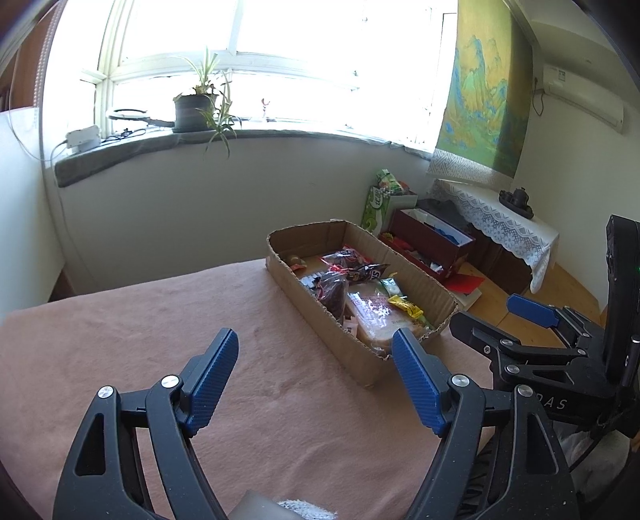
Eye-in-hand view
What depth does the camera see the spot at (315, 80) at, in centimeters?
125.1 centimeters

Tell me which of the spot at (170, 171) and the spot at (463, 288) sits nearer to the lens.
The spot at (170, 171)

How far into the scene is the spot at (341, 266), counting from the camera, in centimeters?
37.6 centimeters

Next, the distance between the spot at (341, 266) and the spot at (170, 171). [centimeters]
55.4 centimeters

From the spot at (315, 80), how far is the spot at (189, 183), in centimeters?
119.9 centimeters

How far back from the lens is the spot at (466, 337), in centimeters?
13.3 centimeters

